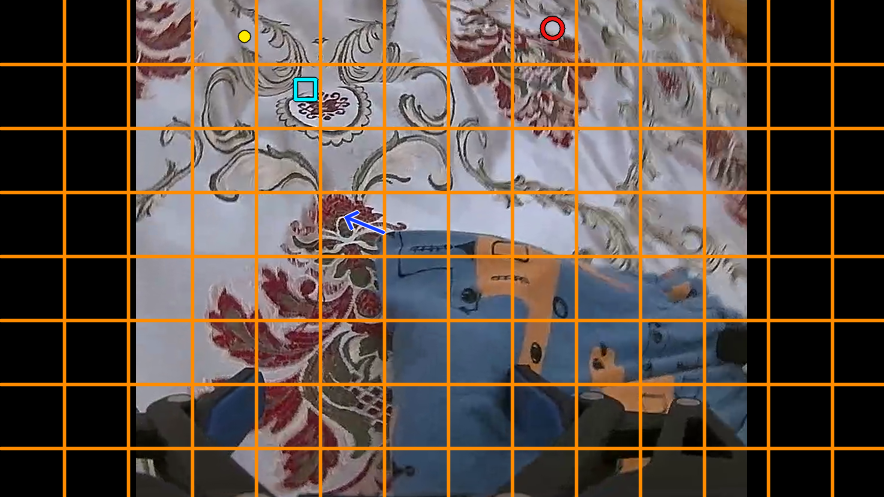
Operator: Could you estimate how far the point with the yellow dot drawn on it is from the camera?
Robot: Roughly 31.3 cm
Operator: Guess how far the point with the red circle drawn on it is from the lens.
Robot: Roughly 43.8 cm
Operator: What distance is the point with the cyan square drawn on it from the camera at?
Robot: Roughly 32.1 cm
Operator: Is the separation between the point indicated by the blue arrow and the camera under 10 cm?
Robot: No
